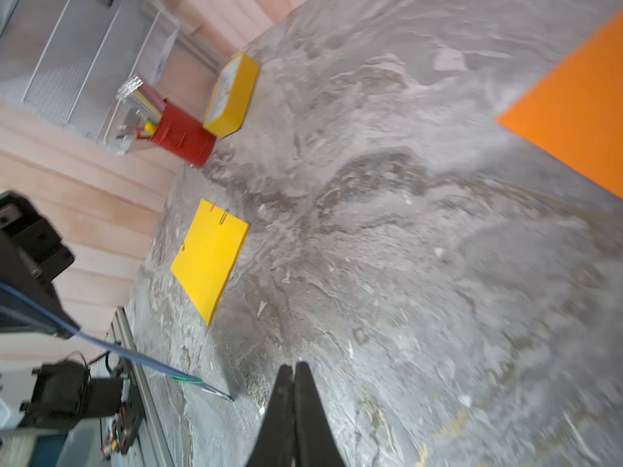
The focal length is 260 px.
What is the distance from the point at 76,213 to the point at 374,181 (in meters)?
0.738

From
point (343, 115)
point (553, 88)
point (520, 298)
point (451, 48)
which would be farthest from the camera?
point (343, 115)

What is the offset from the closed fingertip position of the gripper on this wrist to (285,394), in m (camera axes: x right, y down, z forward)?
(-0.003, -0.005, -0.018)

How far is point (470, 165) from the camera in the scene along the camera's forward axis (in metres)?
0.204

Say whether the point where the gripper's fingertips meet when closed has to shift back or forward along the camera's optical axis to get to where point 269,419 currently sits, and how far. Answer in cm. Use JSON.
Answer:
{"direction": "back", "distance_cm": 2.7}

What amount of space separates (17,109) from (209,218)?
1.598 ft

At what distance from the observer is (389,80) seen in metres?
0.287

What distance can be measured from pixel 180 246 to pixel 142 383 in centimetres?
25.0

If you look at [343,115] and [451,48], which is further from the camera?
[343,115]

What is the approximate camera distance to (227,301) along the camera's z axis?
0.370 metres

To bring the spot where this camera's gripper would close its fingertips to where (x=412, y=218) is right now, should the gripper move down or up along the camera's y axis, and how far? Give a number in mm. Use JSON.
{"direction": "up", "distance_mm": 61}

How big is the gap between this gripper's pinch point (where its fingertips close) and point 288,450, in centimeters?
3.5

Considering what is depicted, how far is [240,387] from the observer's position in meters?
0.299

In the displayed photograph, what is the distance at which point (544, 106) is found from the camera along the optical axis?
0.183 metres

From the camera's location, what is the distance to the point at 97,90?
1.816 feet

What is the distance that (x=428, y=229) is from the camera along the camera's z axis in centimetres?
21.1

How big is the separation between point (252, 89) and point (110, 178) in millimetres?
435

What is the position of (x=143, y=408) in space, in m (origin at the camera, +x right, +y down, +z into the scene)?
(-0.287, 0.278, 0.430)

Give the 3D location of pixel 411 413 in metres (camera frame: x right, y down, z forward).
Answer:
(0.066, 0.112, 0.180)

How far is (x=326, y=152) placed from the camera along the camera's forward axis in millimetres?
324

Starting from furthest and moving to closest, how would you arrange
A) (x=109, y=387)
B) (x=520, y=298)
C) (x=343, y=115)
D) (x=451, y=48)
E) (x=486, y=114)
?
(x=109, y=387)
(x=343, y=115)
(x=451, y=48)
(x=486, y=114)
(x=520, y=298)

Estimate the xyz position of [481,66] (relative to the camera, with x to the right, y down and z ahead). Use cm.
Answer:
(13.9, -12.8, 22.2)

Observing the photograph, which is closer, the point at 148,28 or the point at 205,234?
the point at 205,234

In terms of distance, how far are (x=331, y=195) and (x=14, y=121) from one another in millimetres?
719

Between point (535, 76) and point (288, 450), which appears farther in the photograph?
point (535, 76)

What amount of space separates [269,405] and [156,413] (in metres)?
0.471

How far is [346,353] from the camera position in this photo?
0.224 m
